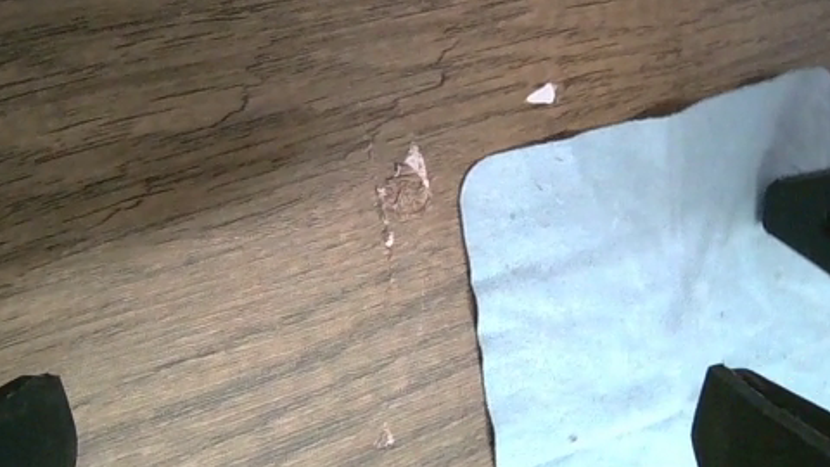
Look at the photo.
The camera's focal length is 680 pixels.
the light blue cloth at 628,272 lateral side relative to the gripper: Right
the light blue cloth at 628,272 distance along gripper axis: 7.9 cm
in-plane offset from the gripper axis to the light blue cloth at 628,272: 6.5 cm to the right, 3.0 cm down
